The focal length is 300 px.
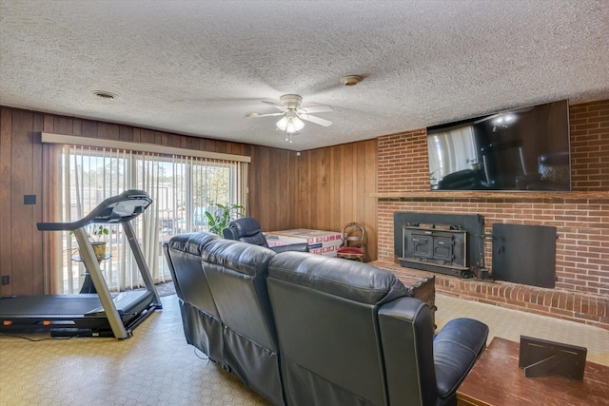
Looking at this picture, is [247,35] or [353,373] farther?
[247,35]

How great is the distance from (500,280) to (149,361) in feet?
12.5

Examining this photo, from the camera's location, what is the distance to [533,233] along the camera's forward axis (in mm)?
3406

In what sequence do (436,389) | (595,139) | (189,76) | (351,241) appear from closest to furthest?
(436,389) → (189,76) → (595,139) → (351,241)

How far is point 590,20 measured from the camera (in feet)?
5.32

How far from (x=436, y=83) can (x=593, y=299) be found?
2.67 metres

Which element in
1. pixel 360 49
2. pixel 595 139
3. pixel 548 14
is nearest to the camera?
pixel 548 14

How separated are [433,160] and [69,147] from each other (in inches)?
178

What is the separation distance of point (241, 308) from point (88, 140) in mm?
3276

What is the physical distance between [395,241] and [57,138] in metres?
4.54

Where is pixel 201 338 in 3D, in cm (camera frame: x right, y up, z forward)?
(-77, -101, 226)

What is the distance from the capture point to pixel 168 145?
14.6 feet

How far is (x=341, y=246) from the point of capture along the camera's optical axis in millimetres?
5270

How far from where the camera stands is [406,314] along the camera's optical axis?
988mm

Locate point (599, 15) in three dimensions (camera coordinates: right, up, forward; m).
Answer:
(1.54, 0.98, 1.58)

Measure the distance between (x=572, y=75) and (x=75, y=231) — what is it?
4278 millimetres

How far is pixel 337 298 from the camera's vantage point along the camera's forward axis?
3.75 feet

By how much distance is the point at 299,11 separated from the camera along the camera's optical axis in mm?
1586

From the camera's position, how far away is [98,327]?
273cm

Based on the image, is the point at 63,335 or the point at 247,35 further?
the point at 63,335

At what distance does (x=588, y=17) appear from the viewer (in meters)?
1.59

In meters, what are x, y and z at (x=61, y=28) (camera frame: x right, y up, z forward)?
(-1.39, 1.00, 1.73)

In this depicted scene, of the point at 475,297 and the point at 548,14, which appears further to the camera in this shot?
the point at 475,297
